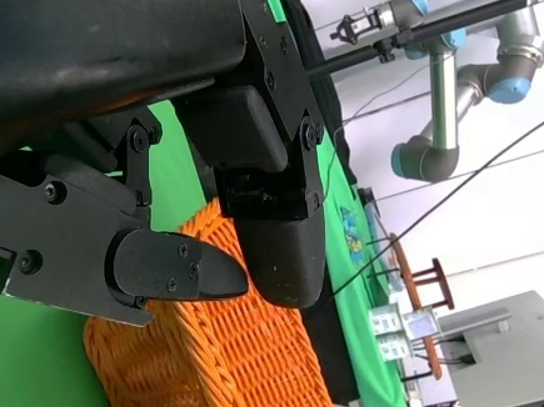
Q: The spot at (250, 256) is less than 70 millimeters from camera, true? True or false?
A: false
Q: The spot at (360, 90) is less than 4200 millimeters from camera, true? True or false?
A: true
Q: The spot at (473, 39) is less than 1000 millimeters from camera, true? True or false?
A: false
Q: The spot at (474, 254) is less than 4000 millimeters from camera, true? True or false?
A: true
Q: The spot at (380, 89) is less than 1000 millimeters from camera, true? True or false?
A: false
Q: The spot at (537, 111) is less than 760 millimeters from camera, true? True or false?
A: false
